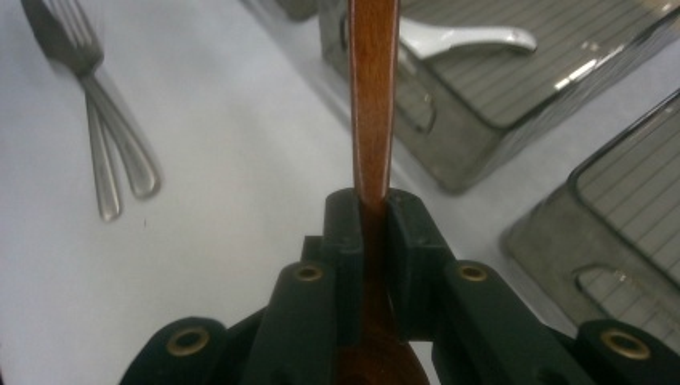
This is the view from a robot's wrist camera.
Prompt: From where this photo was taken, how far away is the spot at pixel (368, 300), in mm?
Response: I'd say 89 millimeters.

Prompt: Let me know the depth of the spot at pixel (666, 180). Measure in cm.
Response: Depth: 22.0 centimeters.

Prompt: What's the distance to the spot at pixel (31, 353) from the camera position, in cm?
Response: Its depth is about 18.9 centimeters.

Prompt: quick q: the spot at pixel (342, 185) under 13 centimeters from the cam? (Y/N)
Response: N

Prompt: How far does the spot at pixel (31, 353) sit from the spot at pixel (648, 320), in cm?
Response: 29.9 centimeters or so.

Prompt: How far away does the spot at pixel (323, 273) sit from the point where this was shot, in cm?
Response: About 6.9 centimeters.

